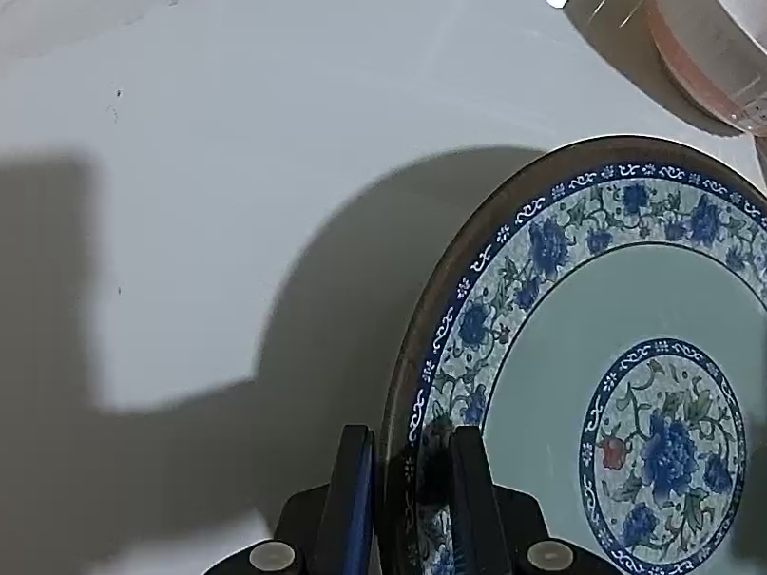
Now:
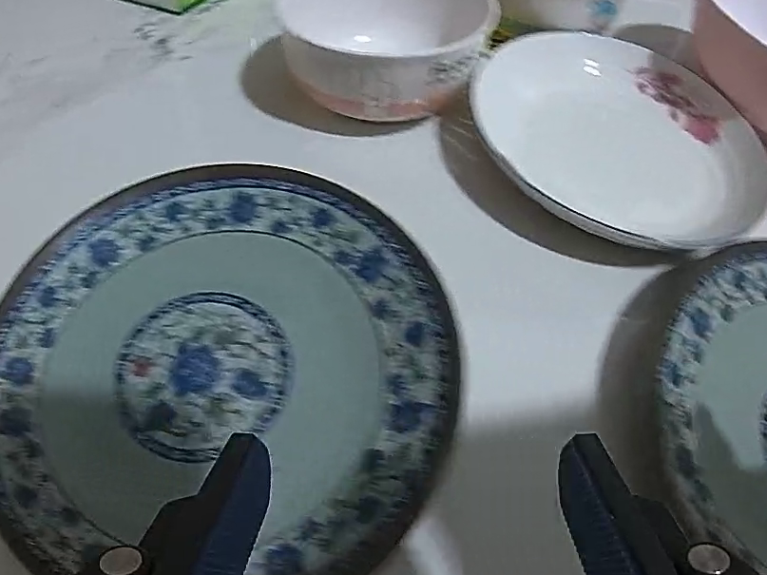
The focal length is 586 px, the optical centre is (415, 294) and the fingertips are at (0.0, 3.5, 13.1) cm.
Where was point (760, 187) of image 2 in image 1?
out of view
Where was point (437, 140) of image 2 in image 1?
[758, 159]
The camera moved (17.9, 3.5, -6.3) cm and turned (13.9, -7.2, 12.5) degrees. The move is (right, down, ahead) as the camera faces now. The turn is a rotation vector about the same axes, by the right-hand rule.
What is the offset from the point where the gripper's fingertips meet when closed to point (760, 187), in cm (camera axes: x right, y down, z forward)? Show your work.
Match in image 1: out of view, so can't triangulate
Estimated depth: about 27.3 cm
Right of the camera: about 18.6 cm
Down from the camera: about -5.8 cm
Offset = (right, down, depth) - fingertips = (18.6, -5.8, 27.3) - (0.0, 3.5, 13.1) = (18.6, -9.3, 14.2) cm
Would the fingertips close on that exact spot? no
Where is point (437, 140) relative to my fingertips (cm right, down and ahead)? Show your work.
Match in image 1: (758, 159)
Lens distortion: too large to triangulate
Estimated depth: about 30.8 cm
Right of the camera: about 1.2 cm
Down from the camera: about -8.3 cm
Offset = (right, down, depth) - fingertips = (1.2, -8.3, 30.8) - (0.0, 3.5, 13.1) = (1.2, -11.8, 17.7) cm
Would the fingertips close on that exact spot? no
